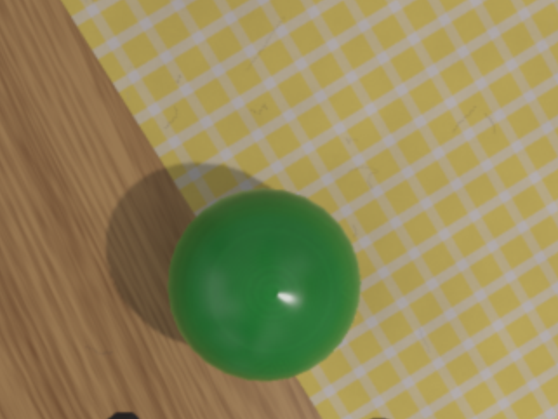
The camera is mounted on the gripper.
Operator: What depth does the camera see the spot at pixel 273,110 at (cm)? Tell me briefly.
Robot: That's 29.9 cm.
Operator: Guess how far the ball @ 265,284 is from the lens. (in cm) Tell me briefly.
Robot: Looks like 24.2 cm.
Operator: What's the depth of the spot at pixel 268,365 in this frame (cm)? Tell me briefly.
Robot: Estimated at 25.1 cm.
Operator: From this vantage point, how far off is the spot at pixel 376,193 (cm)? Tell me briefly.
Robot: That's 30.3 cm.
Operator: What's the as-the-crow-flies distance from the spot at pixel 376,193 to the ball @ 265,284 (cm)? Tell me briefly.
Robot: That's roughly 7.4 cm.
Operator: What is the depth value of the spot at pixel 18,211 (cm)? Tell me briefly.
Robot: Approximately 29.2 cm.
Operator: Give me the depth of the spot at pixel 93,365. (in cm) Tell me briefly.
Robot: Estimated at 29.3 cm.
